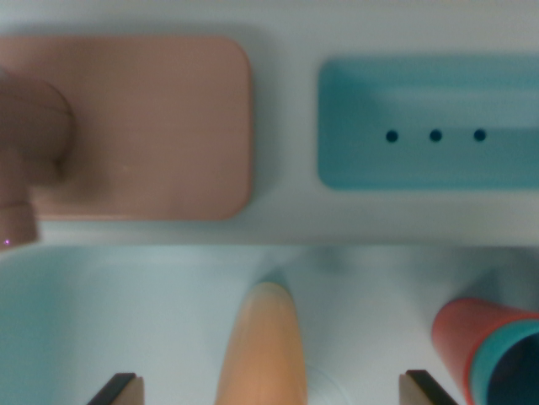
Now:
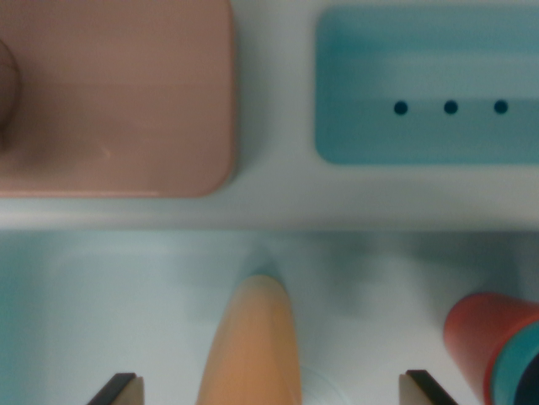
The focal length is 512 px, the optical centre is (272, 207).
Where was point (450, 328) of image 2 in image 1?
[437, 329]
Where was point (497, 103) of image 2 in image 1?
[476, 132]
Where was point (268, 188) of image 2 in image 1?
[278, 211]
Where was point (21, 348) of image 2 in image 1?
[55, 348]
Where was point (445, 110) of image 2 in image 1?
[431, 138]
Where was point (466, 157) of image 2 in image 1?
[449, 179]
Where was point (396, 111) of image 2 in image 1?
[387, 139]
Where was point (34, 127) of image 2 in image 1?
[86, 163]
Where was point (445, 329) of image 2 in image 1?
[433, 330]
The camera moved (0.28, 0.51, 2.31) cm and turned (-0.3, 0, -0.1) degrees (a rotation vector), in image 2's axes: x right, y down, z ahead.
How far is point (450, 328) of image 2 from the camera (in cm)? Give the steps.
Match in image 1: (437, 329)
Lens distortion: small
With the camera's turn undone = (437, 329) rotated by (0.3, 0, 0.1) degrees = (437, 326)
Disparity in x = 437 - 450 = -13 px
Pixels from centre = 437 - 272 = 165 px
Depth = (focal length * move right - pixels from centre * move ahead) / disparity = (512 * 0.28 - 165 * 2.31) / (-13) = (143.36 - 381.15) / (-13) = -237.79 / (-13) = 18.3 cm
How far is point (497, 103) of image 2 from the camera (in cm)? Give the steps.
Match in image 1: (476, 132)
Lens distortion: small
With the camera's turn undone = (476, 132) rotated by (0.3, 0, 0.1) degrees = (476, 130)
Disparity in y = 130 - 103 = 27 px
Pixels from centre = 130 - 207 = -77 px
Depth = (focal length * move down - pixels from centre * move ahead) / disparity = (512 * 0.51 - (-77) * 2.31) / 27 = (261.12 - (-177.87)) / 27 = 438.99 / 27 = 16.3 cm
